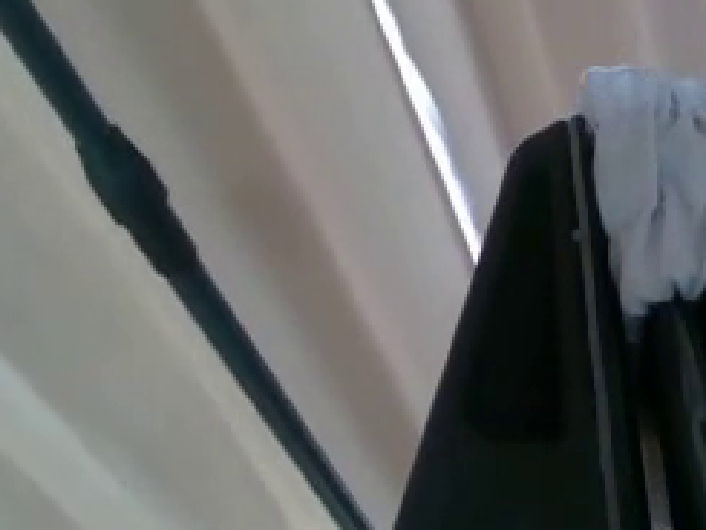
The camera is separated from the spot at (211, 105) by 74.6 centimeters.
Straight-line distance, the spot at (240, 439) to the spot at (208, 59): 46.4 centimeters.
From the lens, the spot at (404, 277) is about 88.1 centimeters away.
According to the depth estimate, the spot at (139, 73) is 70.0 centimeters from the camera.
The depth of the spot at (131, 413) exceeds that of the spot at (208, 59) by 23.6 centimeters.
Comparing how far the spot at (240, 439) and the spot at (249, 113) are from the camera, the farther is the spot at (240, 439).
